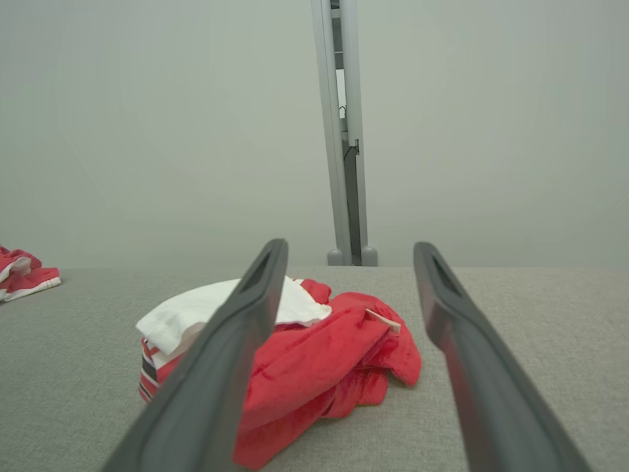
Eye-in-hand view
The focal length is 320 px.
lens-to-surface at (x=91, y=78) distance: 77.6 centimetres
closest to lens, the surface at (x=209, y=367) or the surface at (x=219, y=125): The surface at (x=209, y=367)
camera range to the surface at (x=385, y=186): 71.9 centimetres
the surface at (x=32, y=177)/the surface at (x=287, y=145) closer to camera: The surface at (x=287, y=145)
